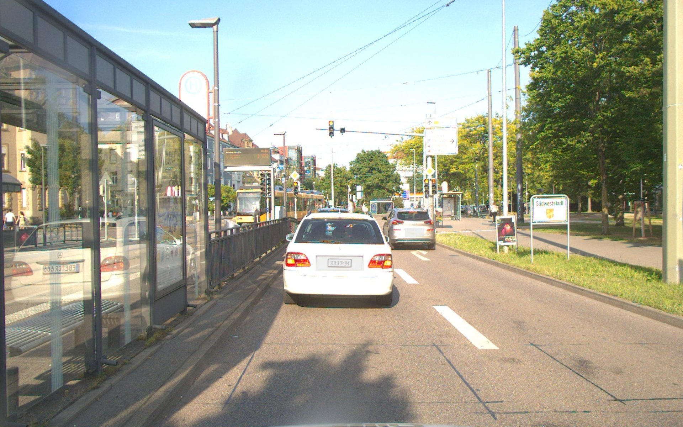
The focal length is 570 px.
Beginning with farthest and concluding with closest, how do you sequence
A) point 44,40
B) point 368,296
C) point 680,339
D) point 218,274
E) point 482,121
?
1. point 482,121
2. point 218,274
3. point 368,296
4. point 680,339
5. point 44,40

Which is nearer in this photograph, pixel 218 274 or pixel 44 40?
pixel 44 40

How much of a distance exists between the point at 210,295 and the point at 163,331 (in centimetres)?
262

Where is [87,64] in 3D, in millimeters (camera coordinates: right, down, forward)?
(-2013, -1073, 4458)

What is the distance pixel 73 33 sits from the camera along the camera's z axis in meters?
4.18

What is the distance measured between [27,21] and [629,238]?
75.7 feet

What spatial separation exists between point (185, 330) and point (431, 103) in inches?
1457

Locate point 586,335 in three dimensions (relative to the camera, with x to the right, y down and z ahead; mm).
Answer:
(3006, 1508, 7229)

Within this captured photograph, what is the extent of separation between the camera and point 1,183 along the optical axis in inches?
126

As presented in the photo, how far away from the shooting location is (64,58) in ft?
13.2

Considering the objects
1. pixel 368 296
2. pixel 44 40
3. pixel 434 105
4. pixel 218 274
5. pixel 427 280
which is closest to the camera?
pixel 44 40

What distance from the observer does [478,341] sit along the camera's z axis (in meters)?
6.93

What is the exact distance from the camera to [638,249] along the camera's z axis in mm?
17409

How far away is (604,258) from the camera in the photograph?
1504 cm

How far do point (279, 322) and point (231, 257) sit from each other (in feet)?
10.7

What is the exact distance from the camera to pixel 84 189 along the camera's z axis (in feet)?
15.0

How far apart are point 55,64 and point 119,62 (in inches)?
67.9

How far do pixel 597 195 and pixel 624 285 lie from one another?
18600 mm

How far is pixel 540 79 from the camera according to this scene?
23427 millimetres

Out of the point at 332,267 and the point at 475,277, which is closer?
the point at 332,267

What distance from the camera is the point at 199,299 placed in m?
8.66

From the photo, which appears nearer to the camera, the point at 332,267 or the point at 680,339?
the point at 680,339

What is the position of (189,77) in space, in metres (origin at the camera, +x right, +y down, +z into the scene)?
(-2.86, -2.29, 10.43)
